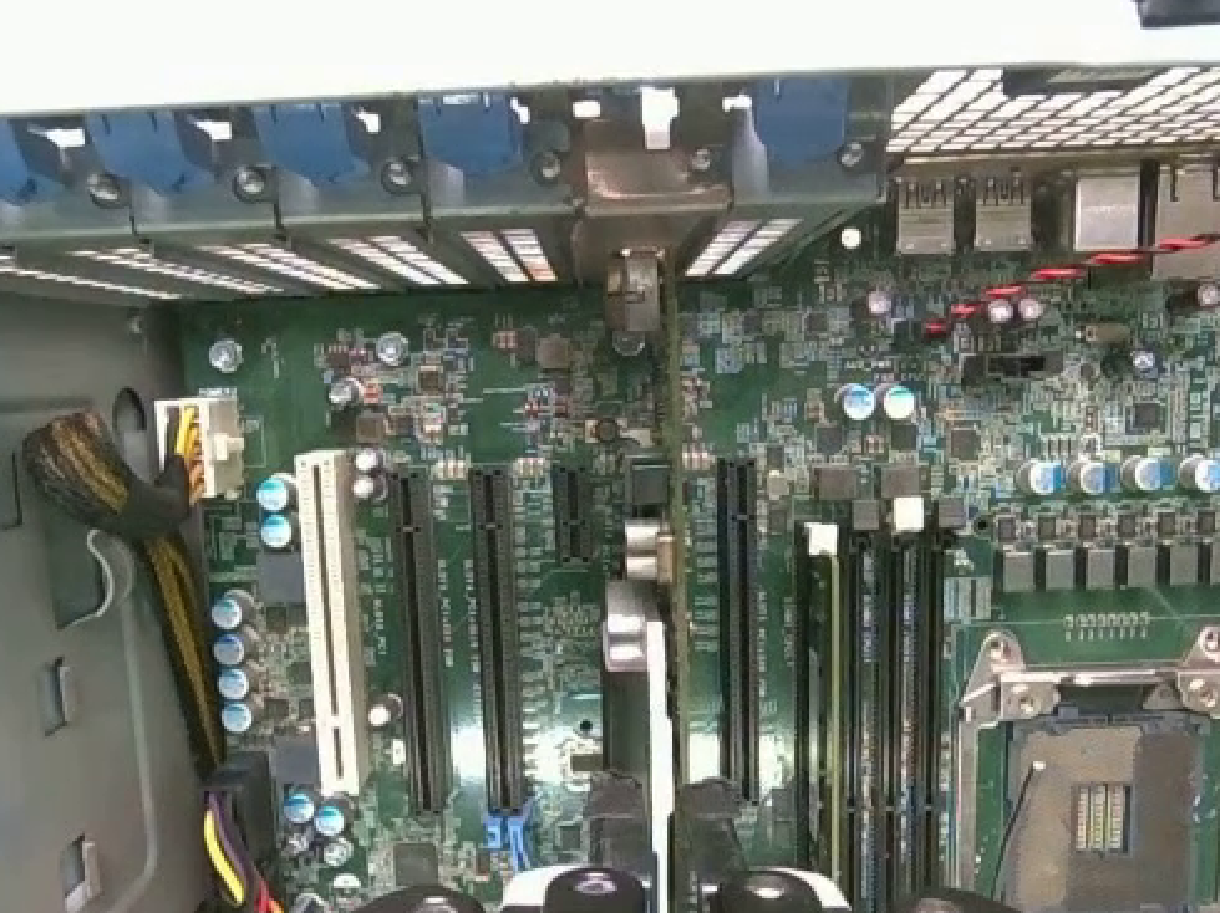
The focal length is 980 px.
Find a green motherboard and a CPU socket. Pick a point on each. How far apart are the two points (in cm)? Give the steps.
Green motherboard: at (1051, 404), depth ≈ 24.4 cm
CPU socket: at (1101, 814), depth ≈ 25.8 cm
Offset in the image plane ≈ 10.9 cm
Depth offset = 25.8 - 24.4 = 1.4 cm
Total distance = sqrt(offset in the image plane^2 + depth offset^2) = sqrt(10.9^2 + 1.4^2) = 11.0 cm
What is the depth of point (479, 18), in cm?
9.1
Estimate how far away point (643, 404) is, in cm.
24.5
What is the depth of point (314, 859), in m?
0.262
